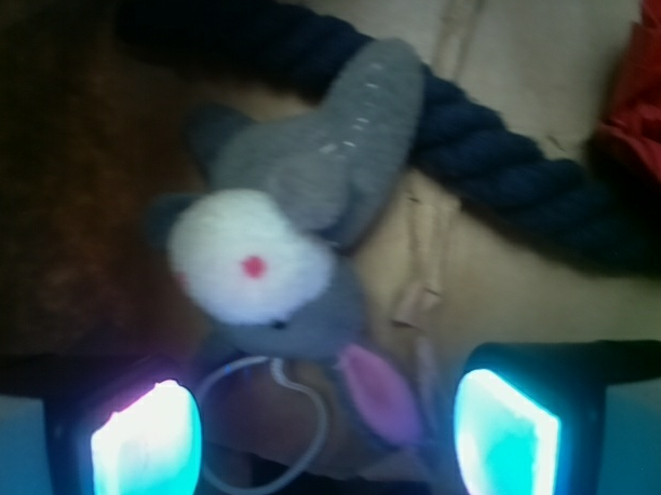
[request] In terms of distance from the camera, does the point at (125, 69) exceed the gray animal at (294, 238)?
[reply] yes
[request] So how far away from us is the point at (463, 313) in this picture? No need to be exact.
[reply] about 10 cm
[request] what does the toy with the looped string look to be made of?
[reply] It looks like soft plush fabric, probably stuffed.
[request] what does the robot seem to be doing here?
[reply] It seems to be reaching down with its open gripper, probably to pick up the stuffed toy.
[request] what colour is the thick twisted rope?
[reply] dark navy blue
